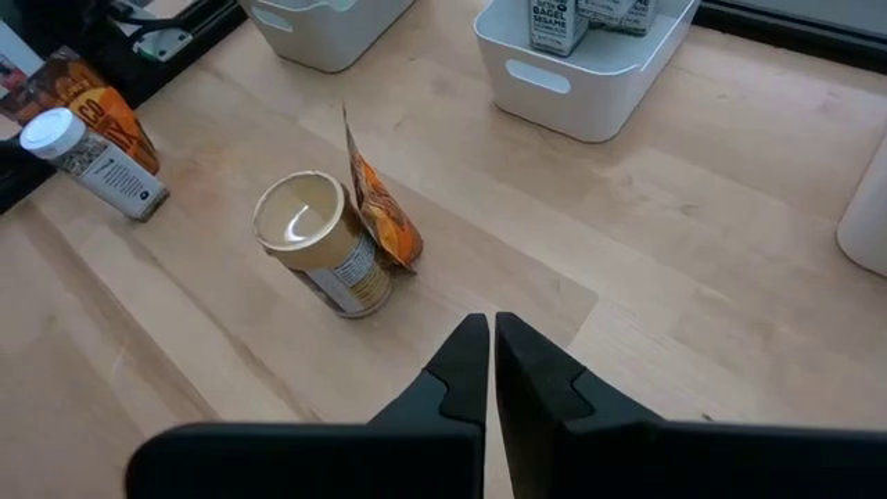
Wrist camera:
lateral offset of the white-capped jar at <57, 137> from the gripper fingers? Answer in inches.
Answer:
Left 12.6 inches
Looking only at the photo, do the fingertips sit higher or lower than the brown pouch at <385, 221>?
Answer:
Lower
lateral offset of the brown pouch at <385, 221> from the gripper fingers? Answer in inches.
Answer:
Left 2.0 inches
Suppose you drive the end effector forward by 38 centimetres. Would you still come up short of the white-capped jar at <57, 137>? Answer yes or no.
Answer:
No
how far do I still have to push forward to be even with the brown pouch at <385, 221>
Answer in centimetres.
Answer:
19.8 centimetres
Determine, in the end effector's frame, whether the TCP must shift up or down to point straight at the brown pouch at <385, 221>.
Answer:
Down
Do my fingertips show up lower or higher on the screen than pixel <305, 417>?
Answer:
Higher
